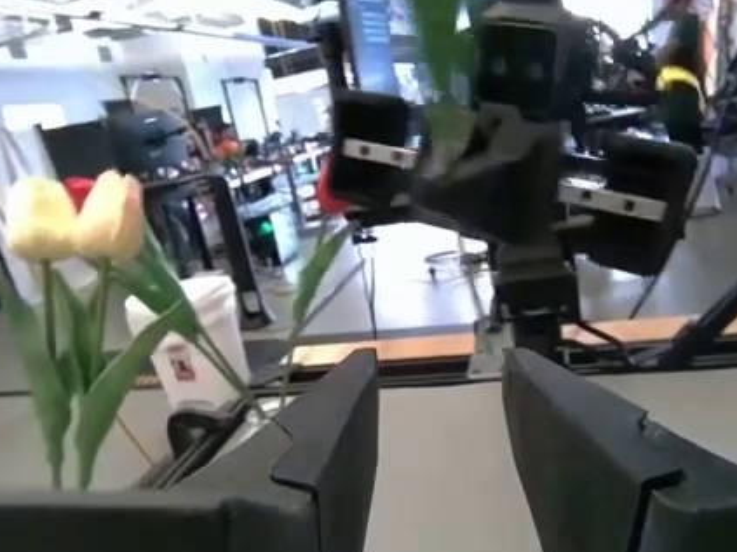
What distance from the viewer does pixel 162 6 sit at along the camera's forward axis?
537.8cm

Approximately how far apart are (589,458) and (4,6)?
19.476 feet

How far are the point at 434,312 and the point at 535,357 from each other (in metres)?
3.184

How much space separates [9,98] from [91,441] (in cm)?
625.3

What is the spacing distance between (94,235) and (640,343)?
57.4cm

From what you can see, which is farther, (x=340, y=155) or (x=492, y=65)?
(x=340, y=155)

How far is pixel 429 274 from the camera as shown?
12.956 feet

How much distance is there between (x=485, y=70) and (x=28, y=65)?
6.306 m

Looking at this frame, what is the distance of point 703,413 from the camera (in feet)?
1.656

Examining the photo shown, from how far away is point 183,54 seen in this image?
5.629 meters

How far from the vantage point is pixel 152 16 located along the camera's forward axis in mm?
5451

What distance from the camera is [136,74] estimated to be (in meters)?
5.553

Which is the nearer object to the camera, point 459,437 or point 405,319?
point 459,437

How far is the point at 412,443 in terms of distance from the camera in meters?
0.566

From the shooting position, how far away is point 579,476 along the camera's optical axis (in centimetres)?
7.4

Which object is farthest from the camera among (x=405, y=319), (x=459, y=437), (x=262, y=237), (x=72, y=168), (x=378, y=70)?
(x=72, y=168)

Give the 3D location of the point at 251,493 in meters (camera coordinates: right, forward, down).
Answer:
(-0.012, 0.057, 0.022)

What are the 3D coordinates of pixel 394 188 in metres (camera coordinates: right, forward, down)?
(0.015, 0.313, -0.048)

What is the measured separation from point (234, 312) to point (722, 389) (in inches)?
85.53

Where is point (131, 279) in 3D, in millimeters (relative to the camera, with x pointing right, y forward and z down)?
(-172, 419, 3)

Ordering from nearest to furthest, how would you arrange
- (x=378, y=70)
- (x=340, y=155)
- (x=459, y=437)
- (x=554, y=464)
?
(x=554, y=464), (x=340, y=155), (x=459, y=437), (x=378, y=70)

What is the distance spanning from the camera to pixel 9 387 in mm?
3490

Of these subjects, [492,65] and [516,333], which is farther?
[516,333]
